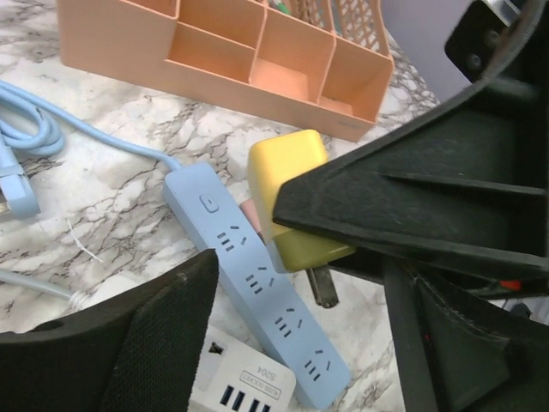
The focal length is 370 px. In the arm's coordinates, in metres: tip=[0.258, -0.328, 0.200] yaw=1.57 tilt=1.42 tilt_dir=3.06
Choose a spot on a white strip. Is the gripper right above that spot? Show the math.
White strip: pixel (239, 387)
Spot straight below the gripper: (300, 256)
Gap right in the picture ≈ 0.034 m (measured in the arm's xy plane; from this camera angle, the point appears left of the landing spot)
Gap up in the picture ≈ -0.037 m
Picture right, in the arm's axes = (cos(yaw), sin(yaw)) = (cos(1.57), sin(1.57)) = (0.001, 1.000)
Picture up, in the arm's axes = (-sin(yaw), cos(yaw)) = (-1.000, 0.001)
Move = gap right · picture right + gap up · picture up = 0.034 · (0.001, 1.000) + (-0.037) · (-1.000, 0.001) = (0.037, 0.034) m
Target = tip + move = (0.258, -0.328) + (0.037, 0.034) = (0.295, -0.294) m
Length of the move = √(0.037² + 0.034²) = 0.050 m
Lined up (within 0.02 m)? 0.050 ≥ 0.02, so no
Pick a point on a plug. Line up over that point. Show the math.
Plug: pixel (288, 176)
Spot straight below the gripper: (300, 256)
Gap right in the picture ≈ -0.021 m
Gap up in the picture ≈ 0.011 m
Picture right, in the arm's axes = (cos(yaw), sin(yaw)) = (cos(1.57), sin(1.57)) = (0.001, 1.000)
Picture up, in the arm's axes = (-sin(yaw), cos(yaw)) = (-1.000, 0.001)
Move = gap right · picture right + gap up · picture up = -0.021 · (0.001, 1.000) + 0.011 · (-1.000, 0.001) = (-0.011, -0.021) m
Target = tip + move = (0.258, -0.328) + (-0.011, -0.021) = (0.247, -0.349) m
Length of the move = √((-0.011)² + (-0.021)²) = 0.024 m
Lined up before moving (within 0.02 m)? 0.024 ≥ 0.02, so no
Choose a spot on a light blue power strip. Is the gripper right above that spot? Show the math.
Light blue power strip: pixel (251, 279)
Spot straight below the gripper: (300, 256)
Gap right in the picture ≈ 0.036 m (measured in the arm's xy plane; from this camera angle, the point appears left of the landing spot)
Gap up in the picture ≈ 0.044 m (measured in the arm's xy plane; from this camera angle, the point appears below the landing spot)
Picture right, in the arm's axes = (cos(yaw), sin(yaw)) = (cos(1.57), sin(1.57)) = (0.001, 1.000)
Picture up, in the arm's axes = (-sin(yaw), cos(yaw)) = (-1.000, 0.001)
Move = gap right · picture right + gap up · picture up = 0.036 · (0.001, 1.000) + 0.044 · (-1.000, 0.001) = (-0.044, 0.036) m
Target = tip + move = (0.258, -0.328) + (-0.044, 0.036) = (0.214, -0.292) m
Length of the move = √((-0.044)² + 0.036²) = 0.057 m
Lined up (within 0.02 m)? 0.057 ≥ 0.02, so no
